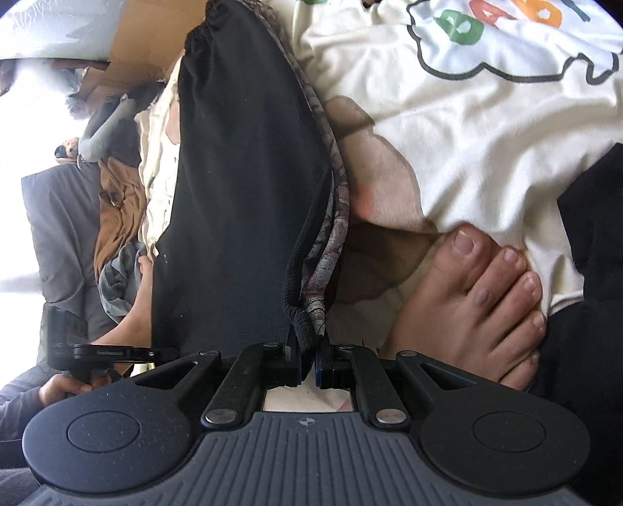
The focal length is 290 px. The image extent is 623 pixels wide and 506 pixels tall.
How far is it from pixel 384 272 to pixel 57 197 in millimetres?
1104

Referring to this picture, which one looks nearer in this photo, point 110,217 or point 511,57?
point 511,57

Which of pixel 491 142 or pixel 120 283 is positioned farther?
pixel 120 283

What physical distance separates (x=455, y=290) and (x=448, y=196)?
0.173 ft

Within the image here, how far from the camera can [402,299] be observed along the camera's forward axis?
0.621 ft

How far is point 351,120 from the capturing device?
19.9cm

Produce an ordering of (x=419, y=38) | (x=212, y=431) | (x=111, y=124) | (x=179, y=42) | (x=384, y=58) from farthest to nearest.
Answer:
(x=111, y=124), (x=179, y=42), (x=384, y=58), (x=419, y=38), (x=212, y=431)

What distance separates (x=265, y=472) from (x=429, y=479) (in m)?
0.03

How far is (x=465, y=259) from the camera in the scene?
14.3cm

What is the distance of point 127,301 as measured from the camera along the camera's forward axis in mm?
669

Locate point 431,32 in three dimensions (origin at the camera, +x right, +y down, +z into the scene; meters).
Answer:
(0.087, -0.158, 0.139)

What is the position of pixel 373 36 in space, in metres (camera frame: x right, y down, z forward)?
(0.056, -0.182, 0.179)

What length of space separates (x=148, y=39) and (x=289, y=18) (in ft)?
2.13

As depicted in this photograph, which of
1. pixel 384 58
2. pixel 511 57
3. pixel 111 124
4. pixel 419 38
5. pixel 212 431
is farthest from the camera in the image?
pixel 111 124

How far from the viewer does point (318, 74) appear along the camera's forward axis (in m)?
0.22

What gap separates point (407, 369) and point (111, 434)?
78 millimetres

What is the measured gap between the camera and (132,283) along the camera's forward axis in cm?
67.3

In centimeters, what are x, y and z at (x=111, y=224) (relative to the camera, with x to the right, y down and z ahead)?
(-61.5, -12.0, 77.8)

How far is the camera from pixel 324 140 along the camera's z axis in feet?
0.59

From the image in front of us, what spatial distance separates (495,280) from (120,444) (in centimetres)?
16.7

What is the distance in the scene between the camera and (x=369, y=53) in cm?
18.4

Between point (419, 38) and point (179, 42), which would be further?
point (179, 42)

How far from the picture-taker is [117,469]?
3.4 centimetres
